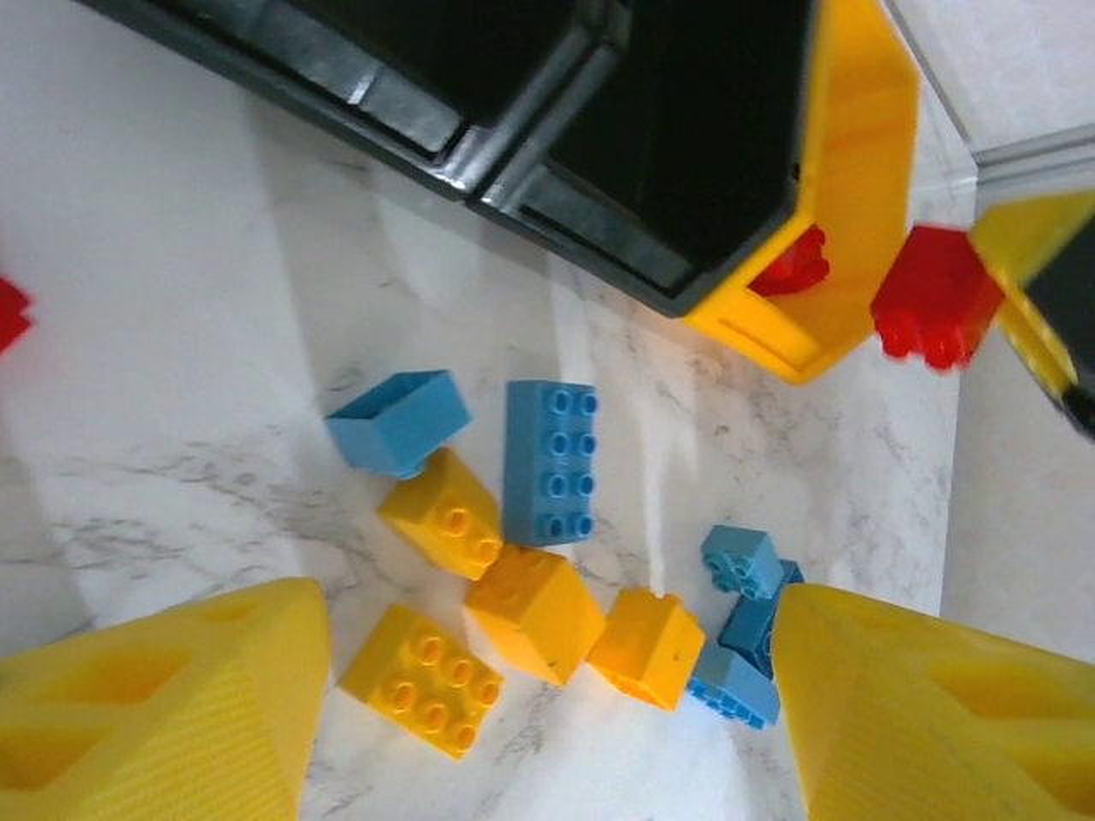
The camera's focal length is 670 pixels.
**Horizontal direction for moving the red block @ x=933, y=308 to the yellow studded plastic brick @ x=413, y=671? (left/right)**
Left.

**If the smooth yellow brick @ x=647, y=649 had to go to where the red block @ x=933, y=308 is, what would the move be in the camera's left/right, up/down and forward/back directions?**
Right 9.1 cm, up 13.8 cm and back 5.4 cm.

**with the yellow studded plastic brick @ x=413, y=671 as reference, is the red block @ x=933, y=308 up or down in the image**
Up.

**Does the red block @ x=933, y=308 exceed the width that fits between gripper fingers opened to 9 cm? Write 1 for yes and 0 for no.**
0

